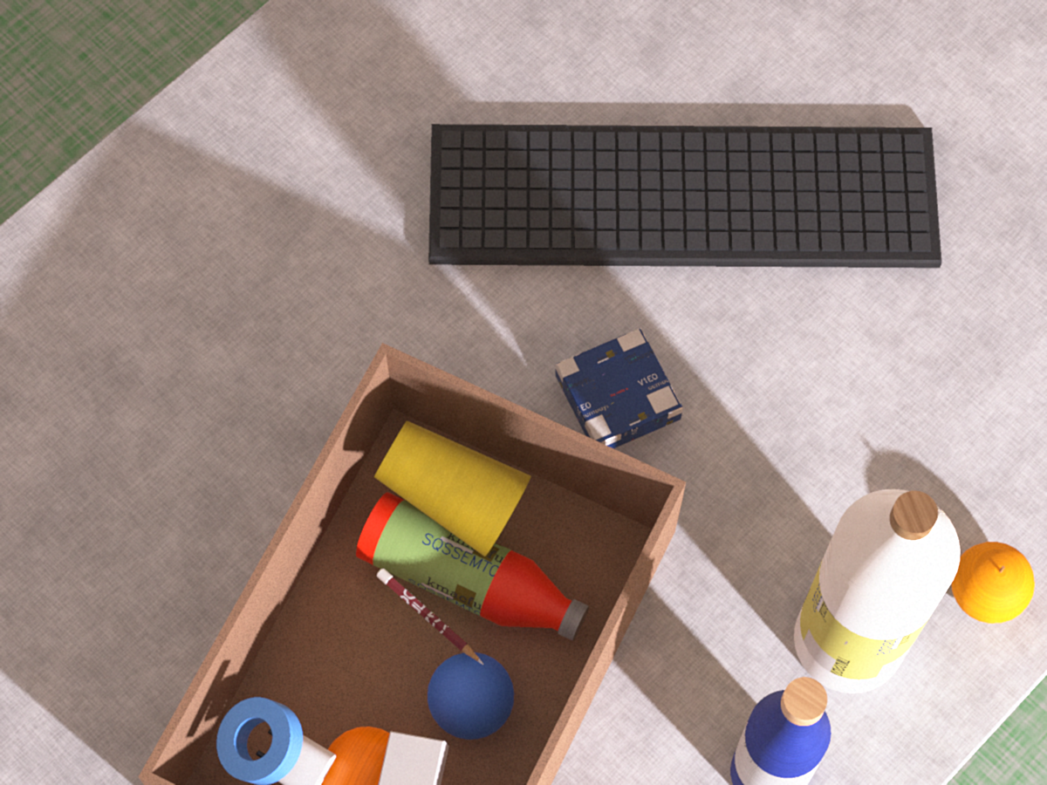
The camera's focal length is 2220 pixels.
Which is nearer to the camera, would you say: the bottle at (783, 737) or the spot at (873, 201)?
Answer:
the bottle at (783, 737)
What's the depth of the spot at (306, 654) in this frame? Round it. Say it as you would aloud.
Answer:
one hundred seventy-five centimetres
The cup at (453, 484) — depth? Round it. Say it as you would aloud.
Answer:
one hundred sixty-eight centimetres
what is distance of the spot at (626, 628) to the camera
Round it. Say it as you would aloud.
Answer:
one hundred seventy-six centimetres
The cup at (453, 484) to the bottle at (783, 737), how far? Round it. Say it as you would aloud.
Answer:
thirty-two centimetres
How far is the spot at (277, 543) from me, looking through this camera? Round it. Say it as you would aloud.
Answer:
one hundred sixty-six centimetres
